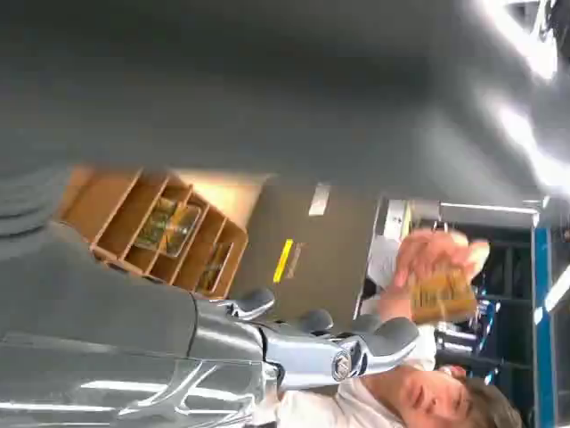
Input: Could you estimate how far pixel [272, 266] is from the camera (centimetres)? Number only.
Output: 59.8
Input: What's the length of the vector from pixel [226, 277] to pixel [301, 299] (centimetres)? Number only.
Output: 16.0
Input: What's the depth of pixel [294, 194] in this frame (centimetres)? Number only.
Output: 67.3
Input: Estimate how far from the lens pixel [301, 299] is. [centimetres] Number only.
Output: 53.4
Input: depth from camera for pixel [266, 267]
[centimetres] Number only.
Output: 60.2
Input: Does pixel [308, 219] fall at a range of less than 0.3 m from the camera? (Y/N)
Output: N
